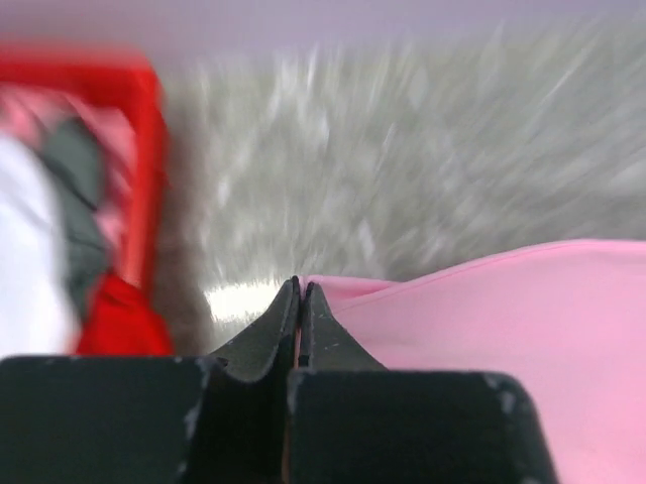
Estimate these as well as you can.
Does pixel (112, 265) fall at a range of less than 0.1 m from the camera? Yes or no? No.
Is it pixel (641, 232) or pixel (566, 427) that's closer to the camera? pixel (566, 427)
Guess how far pixel (519, 268) is from the lens. Report lengths in m. Just the number. 0.314
Do you think pixel (62, 281) or pixel (428, 191) is closer to the camera? pixel (62, 281)
how far away is pixel (472, 185) from the camera in this shot
Report lengths in m. Just the number. 0.362
Give an estimate of the distance between pixel (641, 232) and pixel (62, 281). Report lengths in m. Just the number. 0.479
how far is it pixel (428, 191) to pixel (566, 427)
Report lengths in m. Just the number. 0.221
